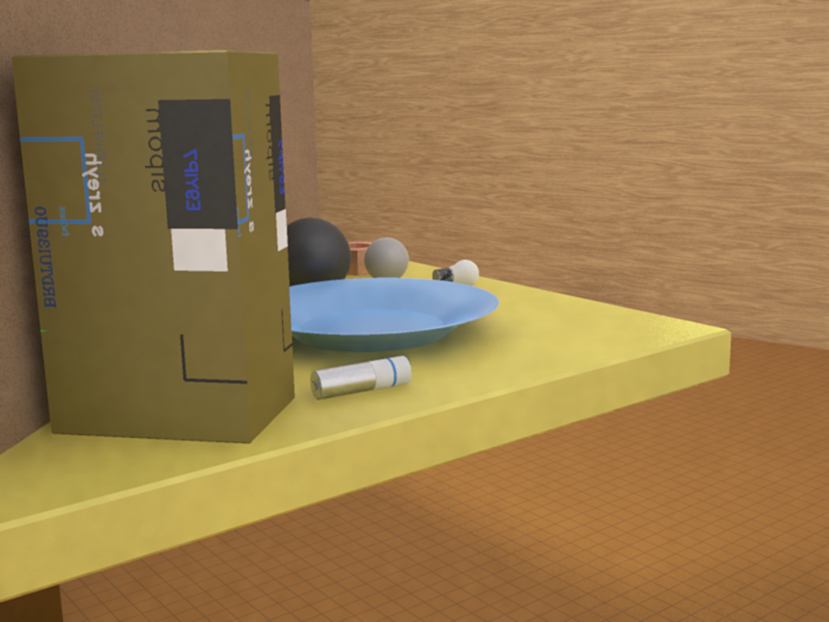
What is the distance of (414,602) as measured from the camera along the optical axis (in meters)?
2.063

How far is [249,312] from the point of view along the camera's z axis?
43.7 cm

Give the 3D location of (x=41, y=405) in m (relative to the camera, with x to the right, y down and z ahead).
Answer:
(-0.171, 0.043, 0.469)

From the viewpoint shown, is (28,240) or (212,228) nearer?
(212,228)

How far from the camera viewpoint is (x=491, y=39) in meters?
4.425

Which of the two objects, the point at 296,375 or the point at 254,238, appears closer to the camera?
the point at 254,238

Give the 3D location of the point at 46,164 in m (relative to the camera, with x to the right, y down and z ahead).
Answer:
(-0.155, -0.062, 0.430)

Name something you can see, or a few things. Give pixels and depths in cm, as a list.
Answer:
- plate (382, 312): 66.4 cm
- battery (360, 377): 50.4 cm

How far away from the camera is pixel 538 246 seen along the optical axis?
14.724ft

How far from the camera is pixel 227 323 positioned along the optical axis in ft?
1.415

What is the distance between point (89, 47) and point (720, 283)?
3.775 m

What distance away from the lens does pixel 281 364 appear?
1.575ft

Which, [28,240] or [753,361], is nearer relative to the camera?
[28,240]

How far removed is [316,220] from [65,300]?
29.2 centimetres

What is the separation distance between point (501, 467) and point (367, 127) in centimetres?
257.5

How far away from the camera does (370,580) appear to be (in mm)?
2158

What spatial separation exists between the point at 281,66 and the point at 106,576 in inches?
65.21

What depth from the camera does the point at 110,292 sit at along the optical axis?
438 mm
